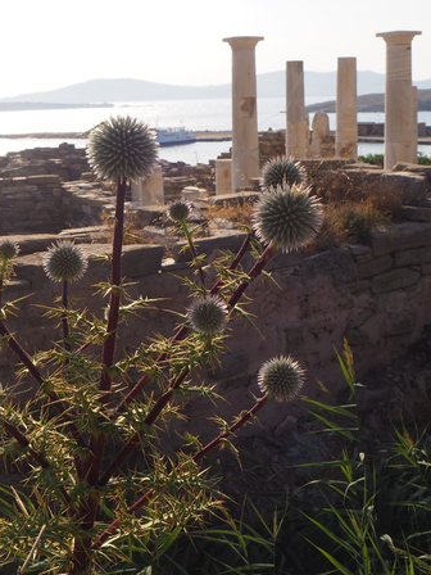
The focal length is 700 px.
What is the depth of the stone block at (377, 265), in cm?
643.4
